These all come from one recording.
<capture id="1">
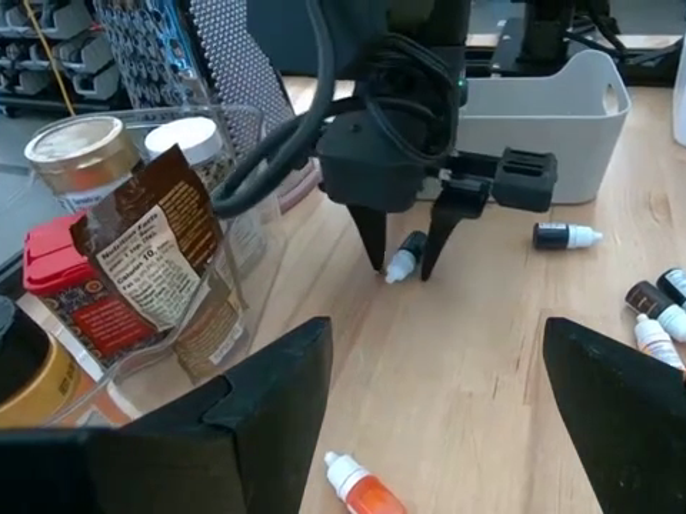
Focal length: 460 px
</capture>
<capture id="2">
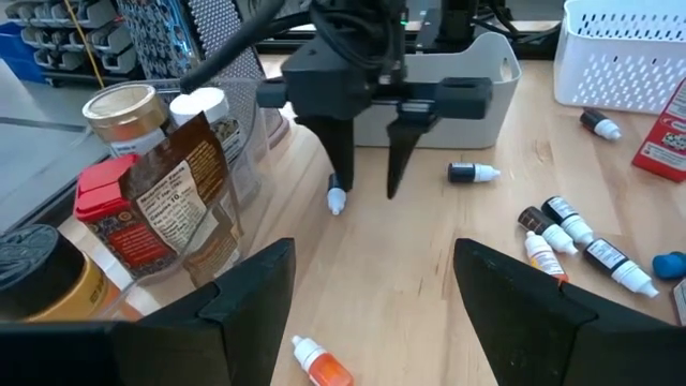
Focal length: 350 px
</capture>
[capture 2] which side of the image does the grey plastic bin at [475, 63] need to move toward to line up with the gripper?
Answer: left
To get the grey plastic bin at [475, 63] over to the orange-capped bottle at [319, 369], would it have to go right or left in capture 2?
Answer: left
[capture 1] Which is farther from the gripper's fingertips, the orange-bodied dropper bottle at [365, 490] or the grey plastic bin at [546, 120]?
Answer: grey plastic bin
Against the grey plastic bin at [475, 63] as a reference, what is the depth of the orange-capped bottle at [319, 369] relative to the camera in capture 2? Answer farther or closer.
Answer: closer
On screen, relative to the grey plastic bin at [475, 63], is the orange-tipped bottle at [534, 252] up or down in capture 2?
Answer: down
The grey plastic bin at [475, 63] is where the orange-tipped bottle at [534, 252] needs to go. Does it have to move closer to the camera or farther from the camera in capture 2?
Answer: farther
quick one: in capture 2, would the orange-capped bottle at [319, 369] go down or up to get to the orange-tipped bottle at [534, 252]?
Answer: up
